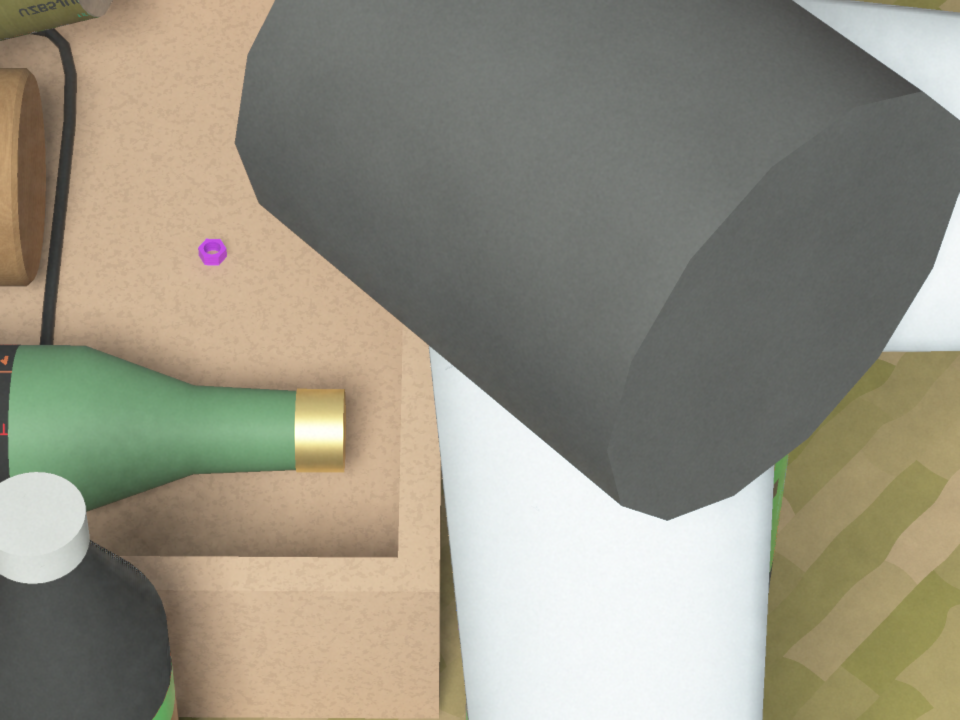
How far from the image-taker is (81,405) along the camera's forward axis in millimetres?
1057

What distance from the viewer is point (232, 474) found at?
1115mm

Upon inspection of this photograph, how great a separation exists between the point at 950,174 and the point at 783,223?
0.162ft

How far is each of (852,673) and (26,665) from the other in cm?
32.4

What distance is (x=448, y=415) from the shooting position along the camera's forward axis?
22.50 inches

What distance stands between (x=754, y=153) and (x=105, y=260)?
2.391ft

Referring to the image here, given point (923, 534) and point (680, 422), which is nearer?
point (680, 422)

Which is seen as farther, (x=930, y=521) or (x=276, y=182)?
(x=930, y=521)

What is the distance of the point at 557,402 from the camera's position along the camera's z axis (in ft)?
1.639

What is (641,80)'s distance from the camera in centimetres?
49.0

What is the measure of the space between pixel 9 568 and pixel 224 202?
368 millimetres

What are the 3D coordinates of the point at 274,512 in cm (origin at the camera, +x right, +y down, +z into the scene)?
(-7.5, 5.6, 110.4)

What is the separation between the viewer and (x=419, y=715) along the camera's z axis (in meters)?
1.049

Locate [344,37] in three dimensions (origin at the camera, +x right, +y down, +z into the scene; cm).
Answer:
(-2.3, -5.5, 51.4)

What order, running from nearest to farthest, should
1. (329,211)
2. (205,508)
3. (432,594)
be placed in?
(329,211) → (432,594) → (205,508)

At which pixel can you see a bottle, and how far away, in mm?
(152, 424), 1065 mm

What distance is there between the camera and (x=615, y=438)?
1.622 feet

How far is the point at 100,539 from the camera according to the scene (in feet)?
3.592
